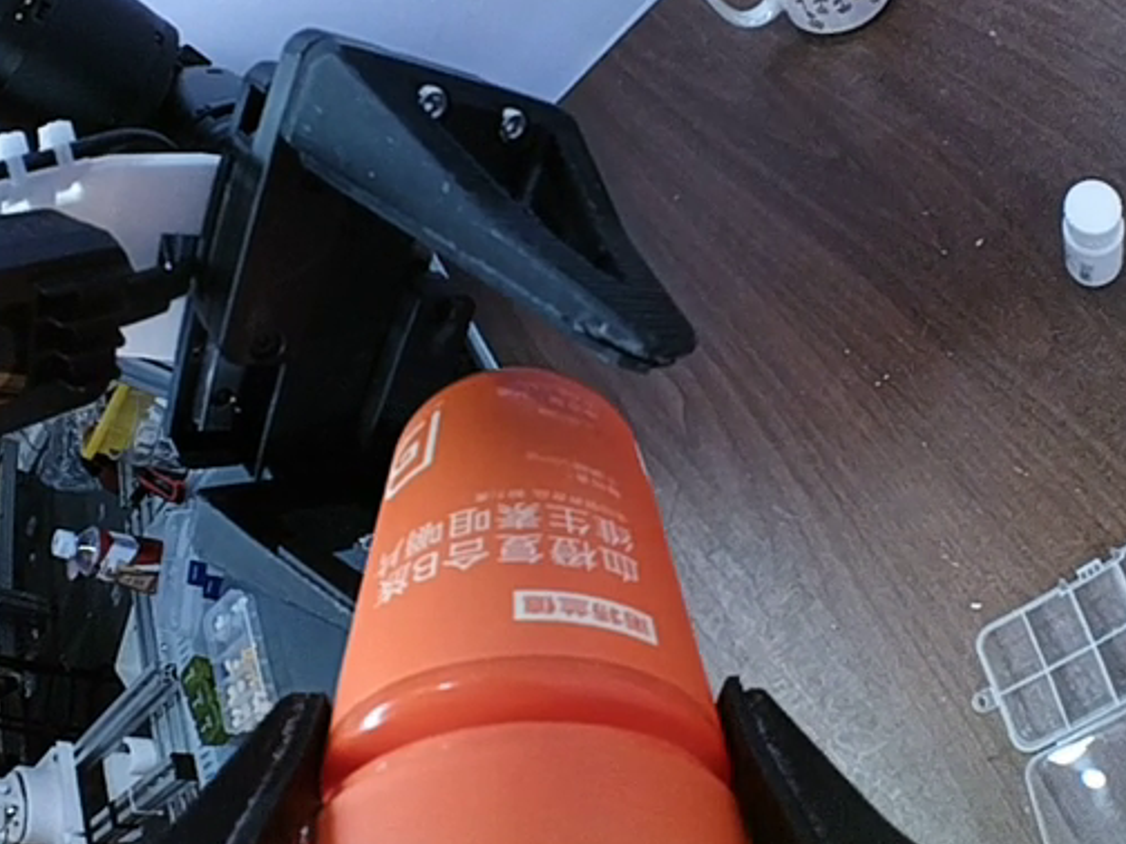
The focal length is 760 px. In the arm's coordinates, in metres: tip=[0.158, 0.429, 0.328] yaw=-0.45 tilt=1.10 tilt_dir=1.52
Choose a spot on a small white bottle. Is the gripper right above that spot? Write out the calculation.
Small white bottle: pixel (1089, 233)
Spot straight below the gripper: (918, 697)
Gap right in the image ≈ 0.141 m
Gap up in the image ≈ 0.176 m
Image right, in the arm's axes = (cos(yaw), sin(yaw)) = (cos(-0.45), sin(-0.45)) = (0.900, -0.435)
Image up, in the arm's axes = (-sin(yaw), cos(yaw)) = (0.435, 0.900)
Move = gap right * image right + gap up * image up = 0.141 * (0.900, -0.435) + 0.176 * (0.435, 0.900) = (0.203, 0.097) m
New position = tip + move = (0.158, 0.429) + (0.203, 0.097) = (0.361, 0.526) m
Length of the move = sqrt(0.203^2 + 0.097^2) = 0.225 m
Lined up (within 0.02 m)? 0.225 >= 0.02, so no
